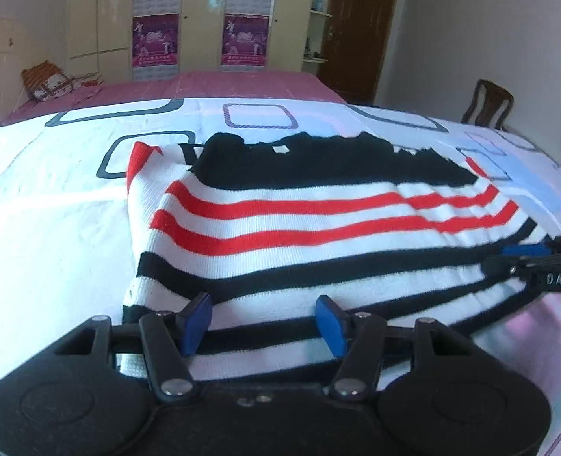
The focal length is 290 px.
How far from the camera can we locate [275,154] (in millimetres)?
307

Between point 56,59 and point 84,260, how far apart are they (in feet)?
7.747

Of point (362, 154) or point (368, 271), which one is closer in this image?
point (368, 271)

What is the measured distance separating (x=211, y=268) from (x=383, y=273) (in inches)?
4.39

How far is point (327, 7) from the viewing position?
2.333 metres

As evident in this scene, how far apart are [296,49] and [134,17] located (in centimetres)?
141.5

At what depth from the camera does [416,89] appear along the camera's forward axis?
2662 mm

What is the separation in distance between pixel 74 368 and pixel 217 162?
0.227 m

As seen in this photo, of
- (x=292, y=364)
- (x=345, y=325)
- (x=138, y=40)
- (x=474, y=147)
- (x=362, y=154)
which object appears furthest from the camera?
(x=138, y=40)

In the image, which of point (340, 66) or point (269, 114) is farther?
point (340, 66)

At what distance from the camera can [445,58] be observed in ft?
7.067

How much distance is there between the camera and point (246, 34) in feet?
6.710

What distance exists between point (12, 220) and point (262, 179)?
241mm

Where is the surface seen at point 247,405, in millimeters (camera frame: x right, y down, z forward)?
(-6, 37, 53)

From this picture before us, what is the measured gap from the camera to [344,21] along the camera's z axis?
253.1 cm

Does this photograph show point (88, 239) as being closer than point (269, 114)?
Yes

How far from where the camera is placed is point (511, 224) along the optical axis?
284mm

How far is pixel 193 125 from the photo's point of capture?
1.228 feet

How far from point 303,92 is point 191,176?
141.4cm

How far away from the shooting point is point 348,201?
0.781ft

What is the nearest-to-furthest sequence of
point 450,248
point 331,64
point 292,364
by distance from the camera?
point 292,364 → point 450,248 → point 331,64

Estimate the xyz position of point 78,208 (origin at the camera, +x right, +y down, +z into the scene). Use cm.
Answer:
(-17.7, -1.8, 21.4)

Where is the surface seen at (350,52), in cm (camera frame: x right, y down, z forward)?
(79.6, -194.8, 279.2)
